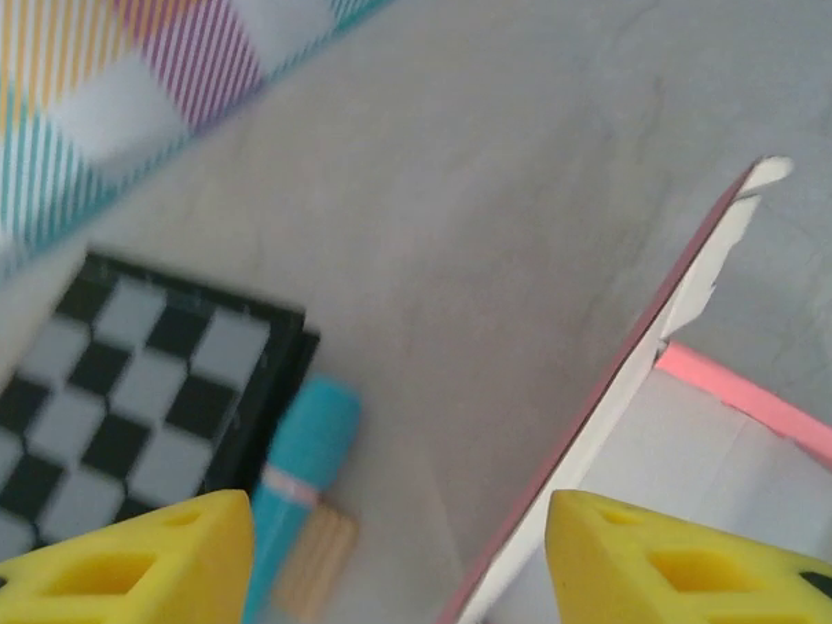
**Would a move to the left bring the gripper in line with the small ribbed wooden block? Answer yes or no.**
Yes

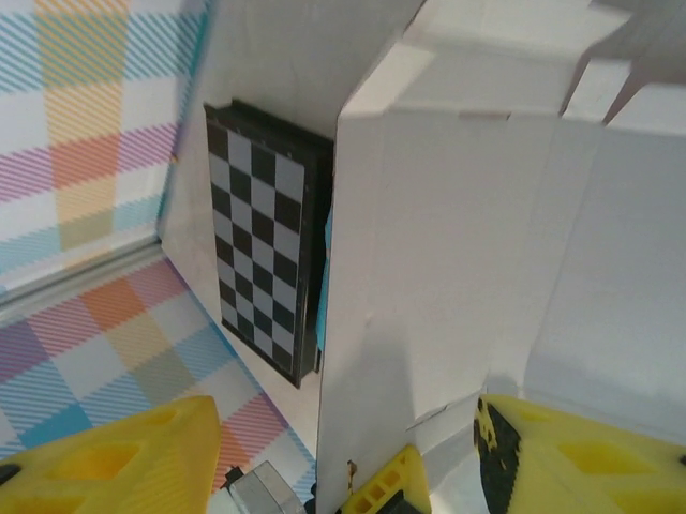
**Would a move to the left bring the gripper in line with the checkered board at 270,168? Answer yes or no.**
Yes

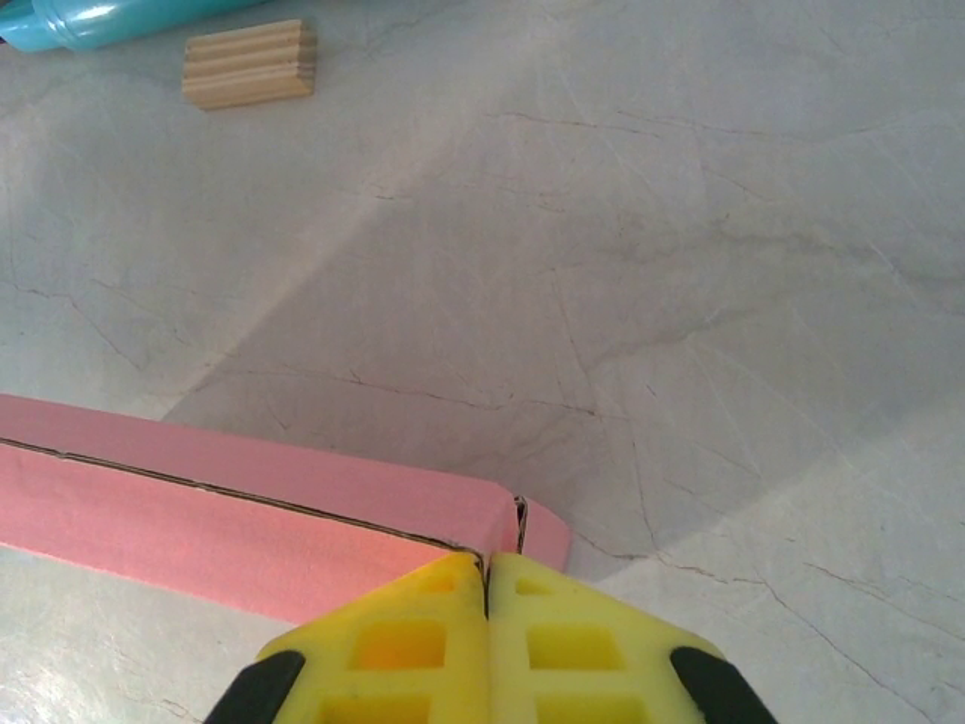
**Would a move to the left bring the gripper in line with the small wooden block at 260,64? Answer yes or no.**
Yes

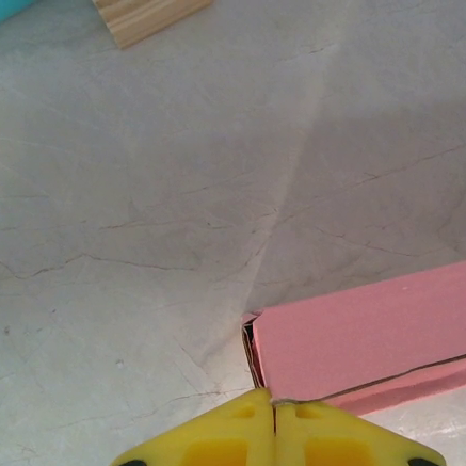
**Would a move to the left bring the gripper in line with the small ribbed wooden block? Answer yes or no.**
Yes

